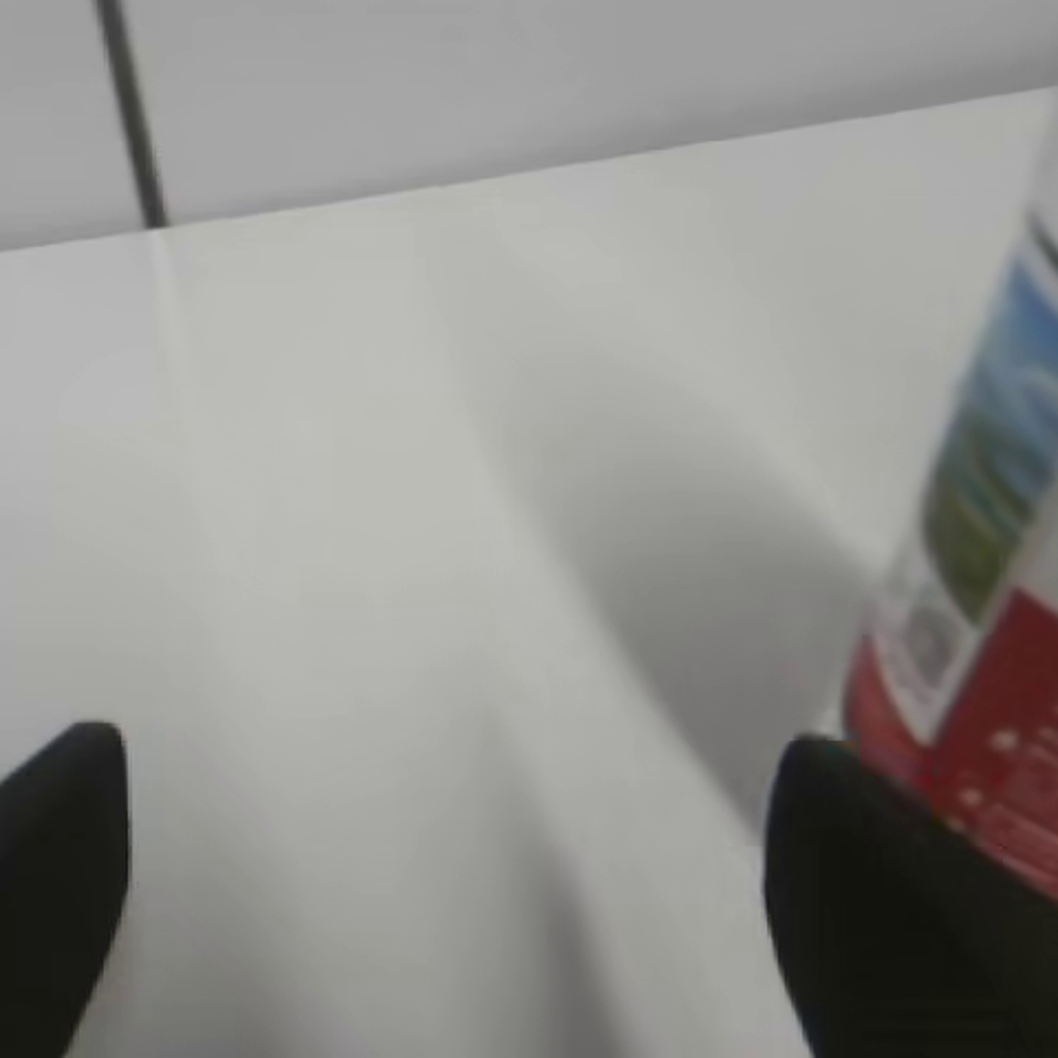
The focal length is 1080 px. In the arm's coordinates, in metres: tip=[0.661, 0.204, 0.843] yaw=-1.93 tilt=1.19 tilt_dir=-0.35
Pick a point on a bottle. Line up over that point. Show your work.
Bottle: pixel (995, 688)
Spot straight below the gripper: (454, 1029)
Gap right in the image: about 0.064 m
Gap up in the image: about 0.012 m
Image right, in the arm's axes = (cos(yaw), sin(yaw)) = (cos(-1.93), sin(-1.93)) = (-0.352, -0.936)
Image up, in the arm's axes = (-sin(yaw), cos(yaw)) = (0.936, -0.352)
Move = gap right * image right + gap up * image up = 0.064 * (-0.352, -0.936) + 0.012 * (0.936, -0.352) = (-0.011, -0.064) m
New position = tip + move = (0.661, 0.204) + (-0.011, -0.064) = (0.650, 0.140) m
Distance to move = sqrt((-0.011)^2 + (-0.064)^2) = 0.065 m
Lined up already (within 0.02 m)? 0.065 >= 0.02, so no
